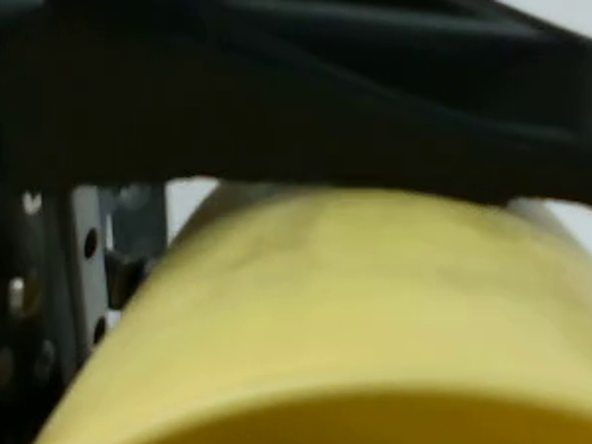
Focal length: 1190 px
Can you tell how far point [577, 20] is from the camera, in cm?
approximately 66.7cm
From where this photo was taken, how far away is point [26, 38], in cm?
approximately 13.4cm
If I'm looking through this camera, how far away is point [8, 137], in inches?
approximately 5.6in
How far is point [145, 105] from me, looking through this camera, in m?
approximately 0.139m
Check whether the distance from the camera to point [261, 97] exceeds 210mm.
nope
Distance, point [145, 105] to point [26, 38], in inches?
approximately 0.6in
